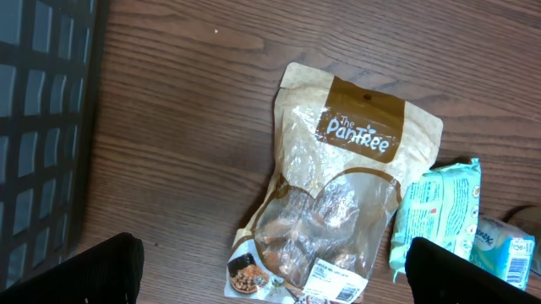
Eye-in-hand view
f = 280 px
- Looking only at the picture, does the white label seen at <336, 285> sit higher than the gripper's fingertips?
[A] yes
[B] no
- B
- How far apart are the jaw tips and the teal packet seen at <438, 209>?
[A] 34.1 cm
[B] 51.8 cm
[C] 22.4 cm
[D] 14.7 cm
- C
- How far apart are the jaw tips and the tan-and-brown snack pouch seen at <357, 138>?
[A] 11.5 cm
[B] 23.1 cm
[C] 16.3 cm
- C
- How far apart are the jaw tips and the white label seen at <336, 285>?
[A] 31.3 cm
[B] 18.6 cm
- B
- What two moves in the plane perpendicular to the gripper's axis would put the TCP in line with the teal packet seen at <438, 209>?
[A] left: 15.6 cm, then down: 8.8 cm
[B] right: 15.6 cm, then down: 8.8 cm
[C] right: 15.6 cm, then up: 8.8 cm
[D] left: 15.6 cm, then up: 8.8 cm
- B
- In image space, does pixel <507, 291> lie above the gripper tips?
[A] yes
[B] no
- B
